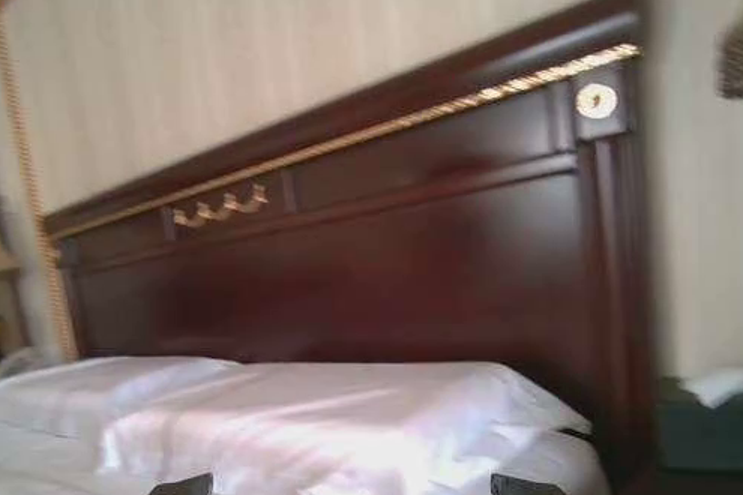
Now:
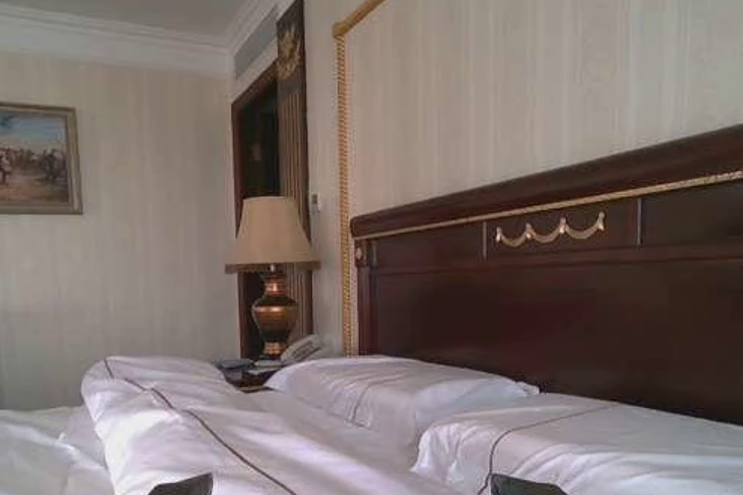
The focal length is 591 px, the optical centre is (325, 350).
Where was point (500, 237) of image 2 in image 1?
[181, 220]
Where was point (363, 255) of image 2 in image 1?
[63, 255]
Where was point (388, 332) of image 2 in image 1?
[102, 332]
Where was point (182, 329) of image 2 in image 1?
out of view
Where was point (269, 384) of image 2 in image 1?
out of view
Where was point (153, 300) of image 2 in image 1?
out of view
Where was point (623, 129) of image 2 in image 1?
[266, 103]
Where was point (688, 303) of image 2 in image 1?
[340, 261]
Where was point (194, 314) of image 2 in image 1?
out of view
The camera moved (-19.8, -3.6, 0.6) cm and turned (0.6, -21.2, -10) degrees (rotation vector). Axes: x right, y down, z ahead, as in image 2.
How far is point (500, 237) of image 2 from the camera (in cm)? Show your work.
Match in image 1: (181, 220)
Lens distortion: small
With the camera's turn undone = (181, 220) rotated by (-0.6, 21.2, 10) degrees = (426, 225)
Shift in x = 426 - 500 = -74 px
Pixels from centre = 426 - 325 = 101 px
Depth = (focal length * move right - pixels from centre * move ahead) / shift = (591 * (-19.8) - 101 * 0.6) / (-74) = (-11701.8 - 60.6) / (-74) = -11762.4 / (-74) = 159.0 cm
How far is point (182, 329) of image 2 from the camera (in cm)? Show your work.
Match in image 1: out of view, so can't triangulate
Depth: about 376.7 cm
